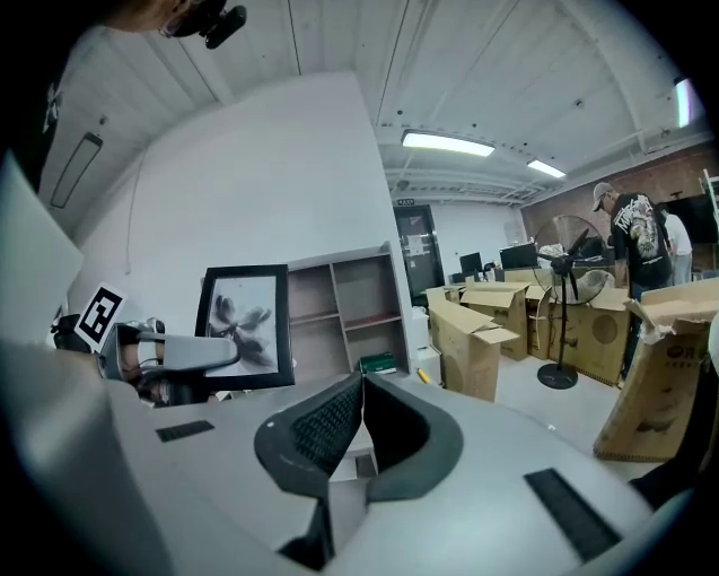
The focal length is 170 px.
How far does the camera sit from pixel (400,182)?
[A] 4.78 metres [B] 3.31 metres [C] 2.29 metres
C
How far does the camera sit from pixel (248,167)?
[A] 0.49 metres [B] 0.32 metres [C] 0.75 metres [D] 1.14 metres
C
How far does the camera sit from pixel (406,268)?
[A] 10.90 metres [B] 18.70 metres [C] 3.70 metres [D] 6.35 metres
C
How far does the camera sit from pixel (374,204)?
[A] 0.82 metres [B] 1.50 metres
A
